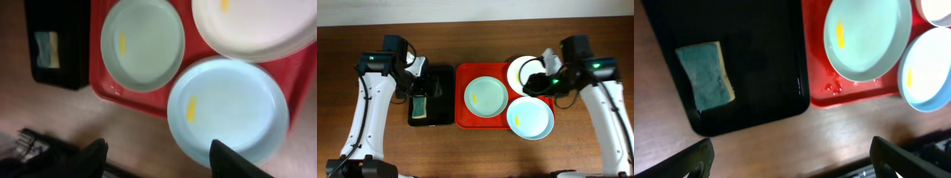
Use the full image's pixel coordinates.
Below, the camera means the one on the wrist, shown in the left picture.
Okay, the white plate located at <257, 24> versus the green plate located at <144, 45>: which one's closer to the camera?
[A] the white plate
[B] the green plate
[A] the white plate
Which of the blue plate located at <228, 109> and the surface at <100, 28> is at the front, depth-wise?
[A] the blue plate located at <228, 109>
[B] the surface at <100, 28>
[A] the blue plate located at <228, 109>
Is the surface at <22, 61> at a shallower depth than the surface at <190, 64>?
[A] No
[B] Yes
[A] No
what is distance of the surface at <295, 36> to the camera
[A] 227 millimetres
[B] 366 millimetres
[A] 227 millimetres
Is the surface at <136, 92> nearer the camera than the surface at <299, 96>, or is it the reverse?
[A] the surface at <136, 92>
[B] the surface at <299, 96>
[B] the surface at <299, 96>
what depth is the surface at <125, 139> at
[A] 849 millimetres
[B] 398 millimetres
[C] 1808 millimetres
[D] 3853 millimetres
[B] 398 millimetres
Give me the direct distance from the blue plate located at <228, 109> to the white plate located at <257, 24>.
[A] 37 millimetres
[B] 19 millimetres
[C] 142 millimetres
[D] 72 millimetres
[C] 142 millimetres
